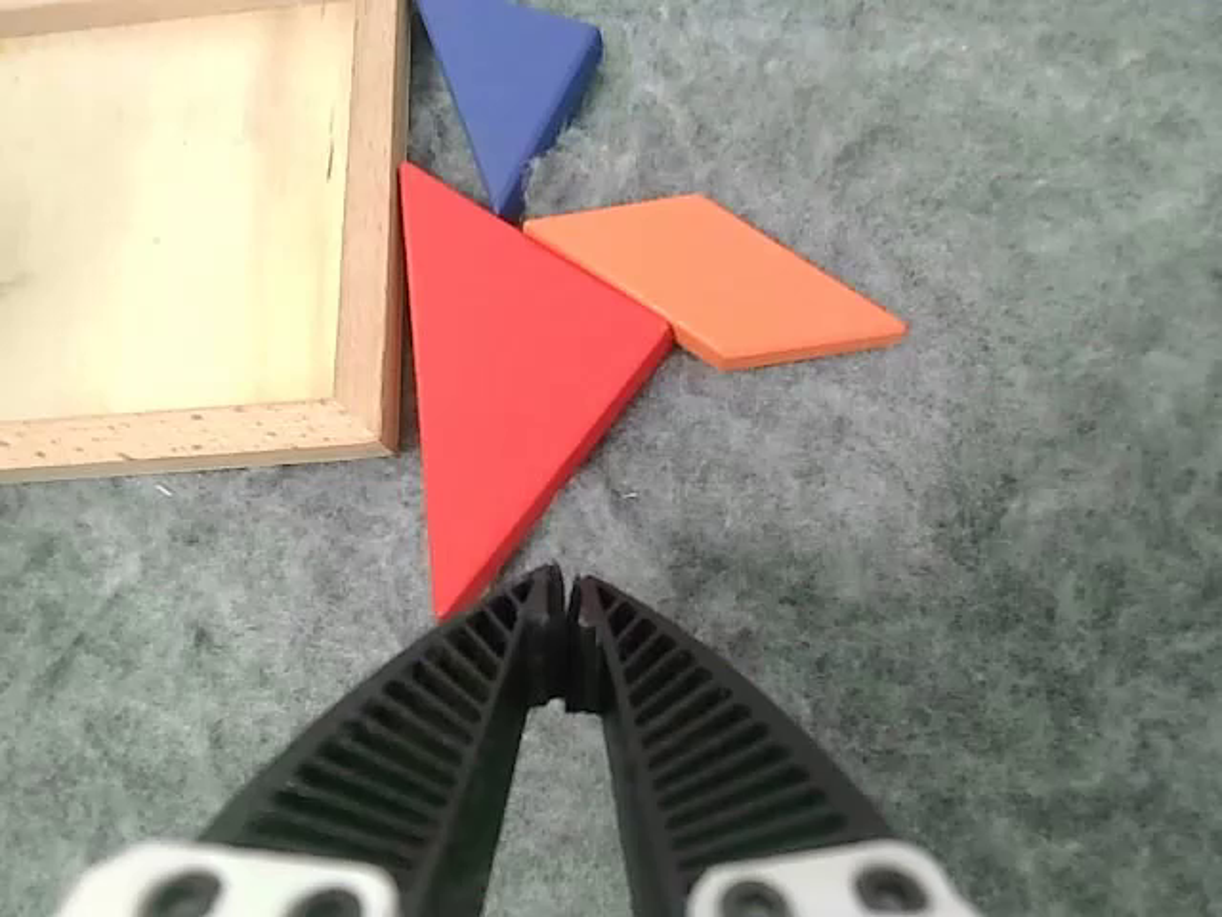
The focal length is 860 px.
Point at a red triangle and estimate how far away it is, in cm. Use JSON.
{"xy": [531, 352], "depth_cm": 16.1}
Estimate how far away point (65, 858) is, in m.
0.152
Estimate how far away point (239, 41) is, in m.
0.196
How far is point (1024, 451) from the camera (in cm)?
15.7
